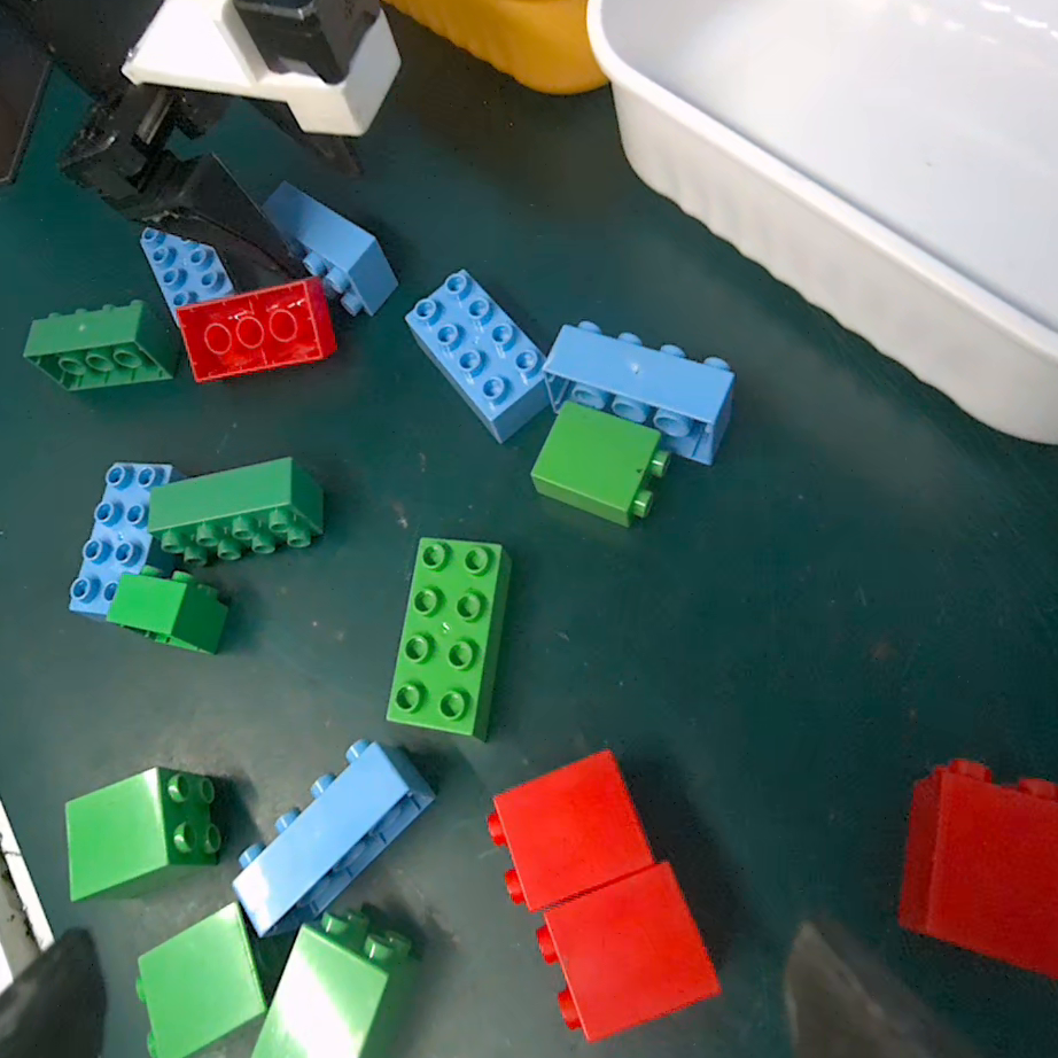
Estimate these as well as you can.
Scanning the photo from right to left, which object comes up first: the red lego seen at (992, 845) or the long green lego seen at (457, 596)?
the red lego
If the wrist rolled 180 degrees so the camera is upside down, would the long green lego seen at (457, 596) show up to the right or left of the red lego seen at (992, 845)?
right
